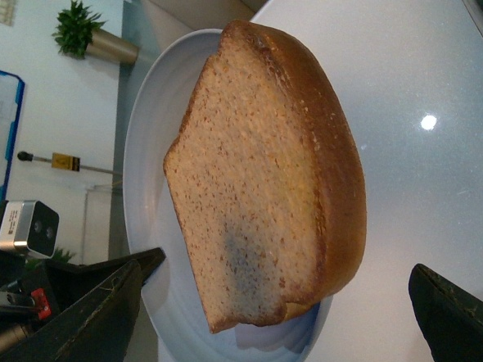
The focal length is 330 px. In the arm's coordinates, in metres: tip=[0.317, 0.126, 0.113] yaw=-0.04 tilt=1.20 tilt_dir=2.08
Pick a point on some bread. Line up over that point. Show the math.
Bread: at (263, 169)
Going straight down, the gripper lands at: (283, 274)
Gap right in the picture ~ 0.004 m
Gap up in the picture ~ 0.032 m
Picture right, in the arm's axes = (cos(yaw), sin(yaw)) = (cos(-0.04), sin(-0.04)) = (0.999, -0.040)
Picture up, in the arm's axes = (-sin(yaw), cos(yaw)) = (0.040, 0.999)
Move = gap right * picture right + gap up * picture up = 0.004 * (0.999, -0.040) + 0.032 * (0.040, 0.999) = (0.005, 0.032) m
Target = tip + move = (0.317, 0.126) + (0.005, 0.032) = (0.322, 0.158) m
Length of the move = sqrt(0.005**2 + 0.032**2) = 0.032 m
Lined up before moving (within 0.02 m)? 0.032 >= 0.02, so no
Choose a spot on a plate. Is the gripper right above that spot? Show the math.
Plate: at (246, 358)
Going straight down, the gripper lands at: (283, 274)
Gap right in the picture ~ -0.081 m
Gap up in the picture ~ -0.030 m
Picture right, in the arm's axes = (cos(yaw), sin(yaw)) = (cos(-0.04), sin(-0.04)) = (0.999, -0.040)
Picture up, in the arm's axes = (-sin(yaw), cos(yaw)) = (0.040, 0.999)
Move = gap right * picture right + gap up * picture up = -0.081 * (0.999, -0.040) + (-0.030) * (0.040, 0.999) = (-0.082, -0.027) m
Target = tip + move = (0.317, 0.126) + (-0.082, -0.027) = (0.235, 0.099) m
Length of the move = sqrt((-0.082)**2 + (-0.027)**2) = 0.086 m
Lined up (within 0.02 m)? 0.086 >= 0.02, so no
